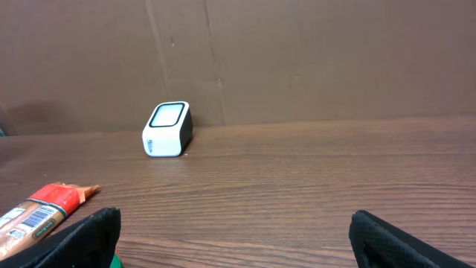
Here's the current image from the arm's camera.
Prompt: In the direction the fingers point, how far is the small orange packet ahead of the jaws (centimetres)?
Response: 20 centimeters

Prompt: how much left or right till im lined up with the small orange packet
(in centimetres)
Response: left: 31 centimeters

